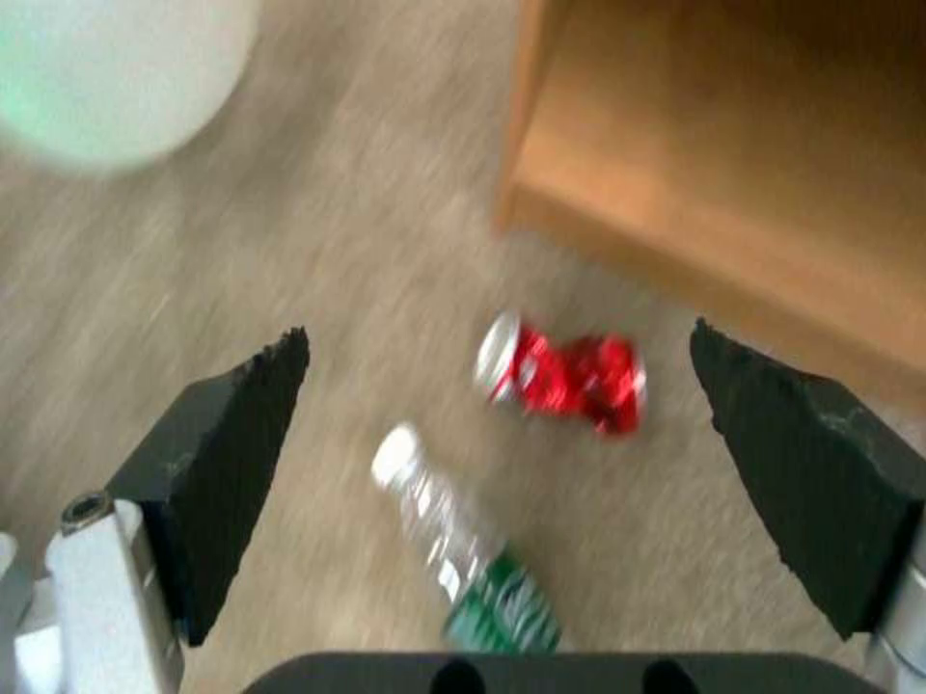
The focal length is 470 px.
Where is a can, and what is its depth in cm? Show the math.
Position in the image: (564, 370)
Endpoints: (480, 345), (645, 395)
Size in pixels = √((645 - 480)² + (395 - 345)²) = 172 px
Actual size ≈ 14.3 cm
Distance = focal length · actual size / size in pixels = 470 · 14.3 / 172 = 39.1 cm
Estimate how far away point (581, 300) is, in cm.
42.4
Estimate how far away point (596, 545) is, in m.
0.371
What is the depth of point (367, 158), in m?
0.444
